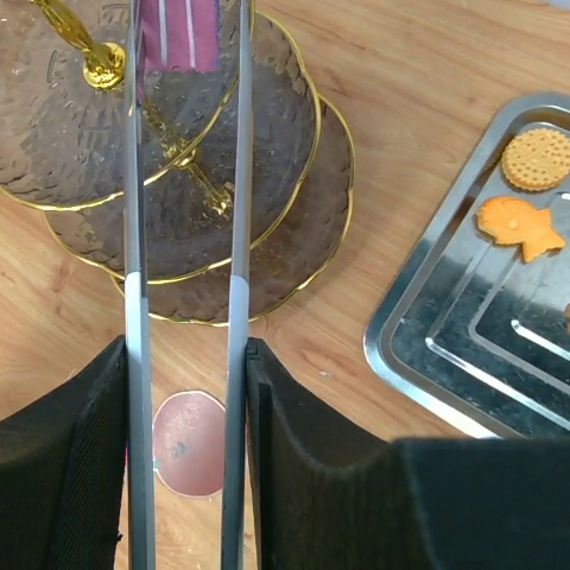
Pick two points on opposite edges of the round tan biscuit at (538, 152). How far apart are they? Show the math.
Physical size ≈ 4.9 cm
Edge pixels: (538, 128), (538, 190)
Size in pixels = 190 − 128 = 62 px
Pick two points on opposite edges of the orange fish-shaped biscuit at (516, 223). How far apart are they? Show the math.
Physical size ≈ 6.2 cm
Edge pixels: (483, 203), (558, 248)
Size in pixels = √((558 − 483)² + (248 − 203)²) = 87 px
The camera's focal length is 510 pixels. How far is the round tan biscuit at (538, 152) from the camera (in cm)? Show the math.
Distance = focal length × physical size / size in pixels = 510 × 4.9 / 62 = 40.3 cm
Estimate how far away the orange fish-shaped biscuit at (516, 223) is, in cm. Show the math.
Distance = focal length × physical size / size in pixels = 510 × 6.2 / 87 = 36.3 cm
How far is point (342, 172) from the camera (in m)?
0.41
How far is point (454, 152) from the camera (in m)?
0.41
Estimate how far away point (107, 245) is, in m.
0.34
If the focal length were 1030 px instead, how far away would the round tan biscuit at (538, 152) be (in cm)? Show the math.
Distance = focal length × physical size / size in pixels = 1030 × 4.9 / 62 = 81.4 cm
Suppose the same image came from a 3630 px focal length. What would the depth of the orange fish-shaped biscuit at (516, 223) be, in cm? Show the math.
Distance = focal length × physical size / size in pixels = 3630 × 6.2 / 87 = 258.7 cm
